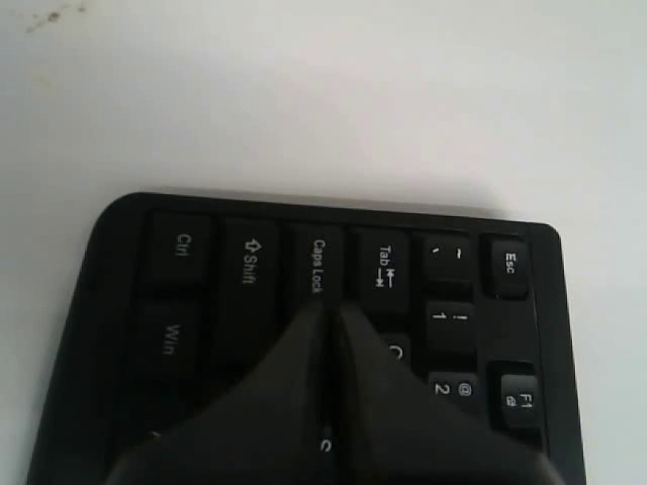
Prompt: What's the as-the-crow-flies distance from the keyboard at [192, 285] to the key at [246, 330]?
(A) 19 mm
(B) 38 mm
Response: A

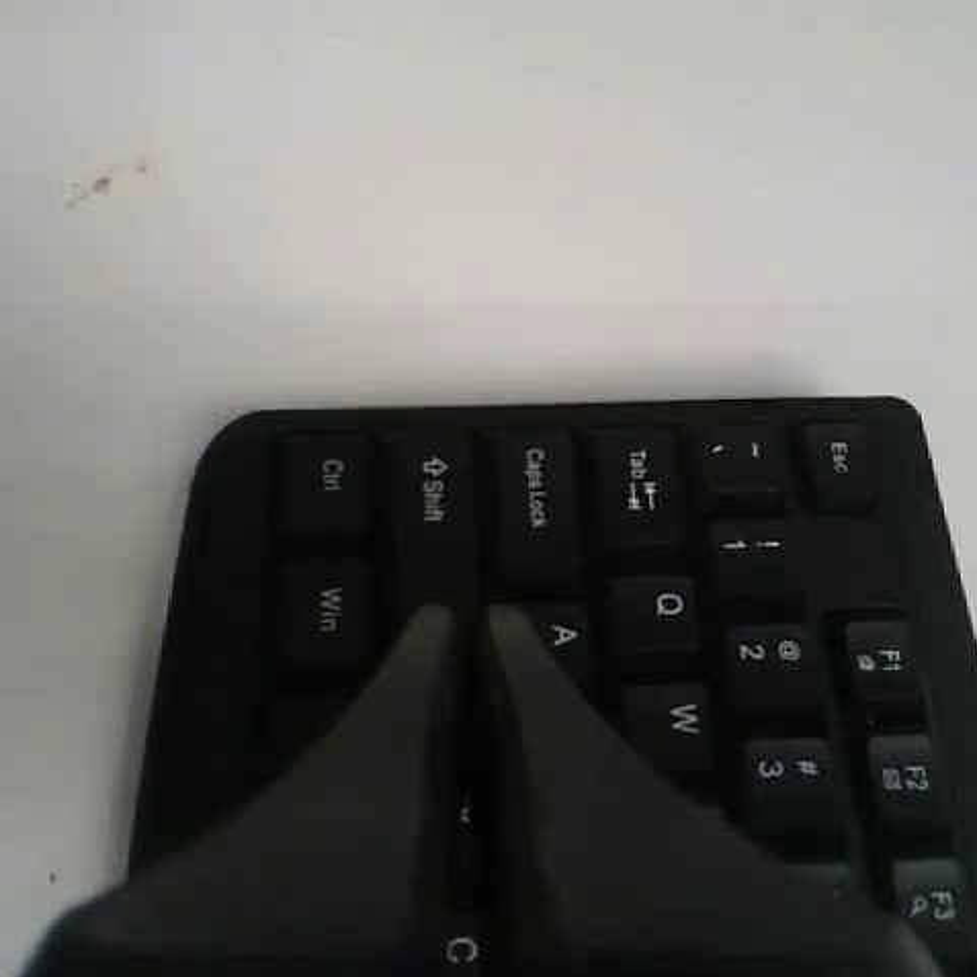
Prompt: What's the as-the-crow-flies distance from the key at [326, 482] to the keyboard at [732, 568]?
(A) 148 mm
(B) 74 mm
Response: B

